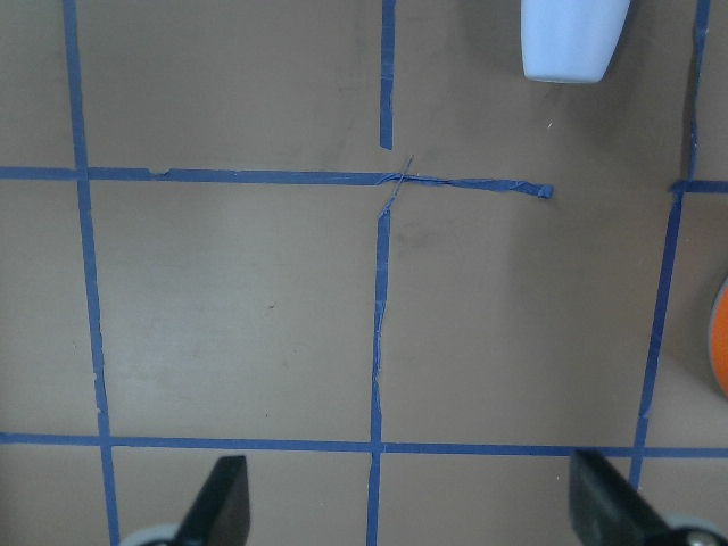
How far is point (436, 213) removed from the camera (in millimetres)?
426

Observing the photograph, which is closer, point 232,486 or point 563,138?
point 232,486

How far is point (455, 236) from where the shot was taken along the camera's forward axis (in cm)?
43.0

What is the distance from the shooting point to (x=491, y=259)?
0.43 meters

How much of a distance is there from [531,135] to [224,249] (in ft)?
0.86

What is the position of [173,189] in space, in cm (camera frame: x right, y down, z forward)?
(-15.4, -6.9, 42.4)

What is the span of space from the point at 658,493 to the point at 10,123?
25.03 inches

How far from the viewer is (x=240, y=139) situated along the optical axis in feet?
1.36

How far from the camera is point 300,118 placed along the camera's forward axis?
41.1cm

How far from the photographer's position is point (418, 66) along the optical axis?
15.84 inches

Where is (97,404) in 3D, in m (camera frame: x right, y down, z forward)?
(-0.237, 0.115, 0.466)

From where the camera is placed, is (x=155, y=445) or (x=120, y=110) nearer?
(x=120, y=110)

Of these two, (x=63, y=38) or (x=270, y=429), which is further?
(x=270, y=429)

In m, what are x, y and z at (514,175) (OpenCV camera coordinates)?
(0.118, -0.079, 0.420)

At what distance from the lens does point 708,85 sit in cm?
40.3

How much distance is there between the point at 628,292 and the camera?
1.442 feet

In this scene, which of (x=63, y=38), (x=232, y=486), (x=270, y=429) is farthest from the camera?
(x=270, y=429)

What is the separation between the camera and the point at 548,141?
41.4cm

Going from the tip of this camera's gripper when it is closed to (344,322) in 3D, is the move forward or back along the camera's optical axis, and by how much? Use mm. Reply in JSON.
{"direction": "forward", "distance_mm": 287}

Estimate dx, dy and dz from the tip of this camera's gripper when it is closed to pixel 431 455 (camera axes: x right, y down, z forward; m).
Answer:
(0.047, 0.104, 0.313)

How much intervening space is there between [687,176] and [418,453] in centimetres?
32.1

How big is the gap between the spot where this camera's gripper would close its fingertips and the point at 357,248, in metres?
0.28

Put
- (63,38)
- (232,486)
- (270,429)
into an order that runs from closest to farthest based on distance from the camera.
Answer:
(232,486), (63,38), (270,429)

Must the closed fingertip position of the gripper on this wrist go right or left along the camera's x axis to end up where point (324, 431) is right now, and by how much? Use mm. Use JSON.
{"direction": "left", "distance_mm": 48}

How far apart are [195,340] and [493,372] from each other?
257 millimetres

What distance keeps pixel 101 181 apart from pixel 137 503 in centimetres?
29.4

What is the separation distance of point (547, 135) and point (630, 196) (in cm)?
8.4
